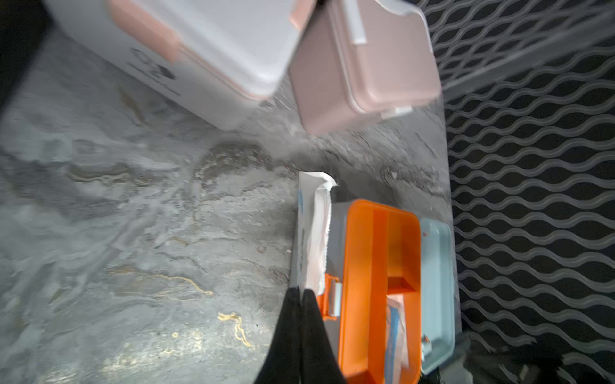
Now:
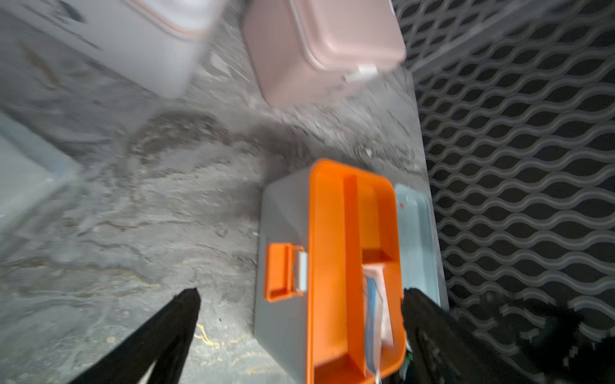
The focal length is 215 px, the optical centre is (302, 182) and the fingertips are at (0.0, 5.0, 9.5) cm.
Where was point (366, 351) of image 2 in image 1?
[385, 372]
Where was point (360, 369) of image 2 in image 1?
out of view
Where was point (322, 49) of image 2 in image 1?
[364, 98]
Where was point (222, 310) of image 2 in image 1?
[258, 317]
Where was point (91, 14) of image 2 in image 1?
[181, 75]
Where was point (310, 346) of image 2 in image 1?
[341, 362]
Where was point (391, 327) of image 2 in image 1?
[408, 351]
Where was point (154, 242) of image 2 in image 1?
[209, 255]
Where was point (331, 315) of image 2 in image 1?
[356, 335]
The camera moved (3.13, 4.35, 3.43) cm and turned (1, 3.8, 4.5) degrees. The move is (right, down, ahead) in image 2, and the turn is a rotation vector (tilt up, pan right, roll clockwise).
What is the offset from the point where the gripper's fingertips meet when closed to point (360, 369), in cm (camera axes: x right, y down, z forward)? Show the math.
In image 1: out of view, so can't triangulate
Estimated depth ≈ 23.5 cm
Right of the camera ≈ 6.3 cm
Down from the camera ≈ 19.3 cm
Offset = (right, down, depth) - fingertips = (6.3, 19.3, 23.5) - (0.0, 5.0, 9.5) = (6.3, 14.3, 14.0) cm
Between the fingers? no
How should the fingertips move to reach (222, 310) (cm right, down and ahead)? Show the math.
In image 1: (258, 317)
Lens distortion: small
Corrected for the turn = (258, 317) rotated by (-1, -3.8, -4.5) degrees = (254, 328)
Parallax in x = 254 - 222 = 32 px
Pixels from centre = 254 - 302 = -48 px
Depth = (focal length * move right - pixels from centre * move ahead) / parallax = (215 * 3.13 - (-48) * 3.43) / 32 = (672.95 - (-164.64)) / 32 = 837.59 / 32 = 26.2 cm
Right of the camera ≈ -9.8 cm
Down from the camera ≈ 14.7 cm
Offset = (right, down, depth) - fingertips = (-9.8, 14.7, 26.2) - (0.0, 5.0, 9.5) = (-9.8, 9.7, 16.7) cm
Between the fingers? no
